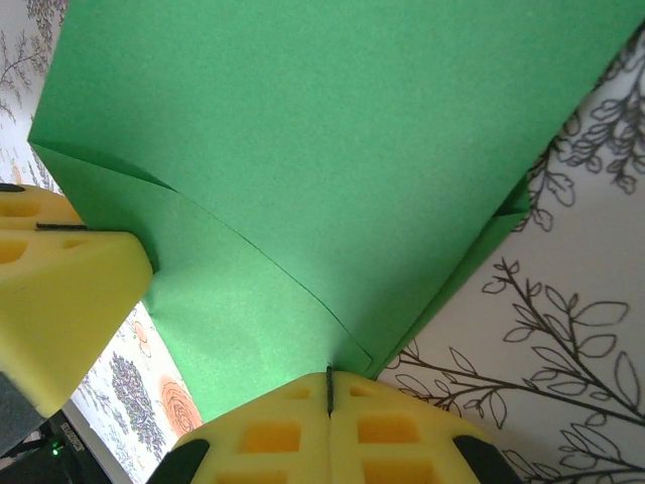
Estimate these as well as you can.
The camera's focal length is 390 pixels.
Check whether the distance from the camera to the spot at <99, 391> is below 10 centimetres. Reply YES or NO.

NO

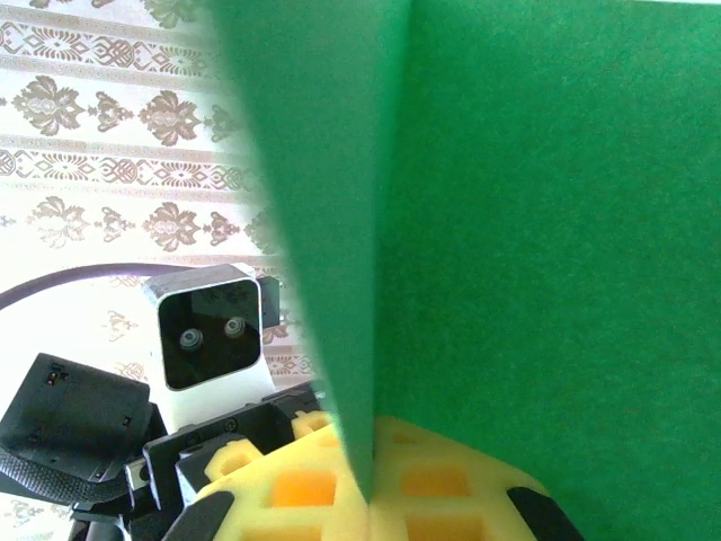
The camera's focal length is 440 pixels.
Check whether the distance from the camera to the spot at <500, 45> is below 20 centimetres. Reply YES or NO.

YES

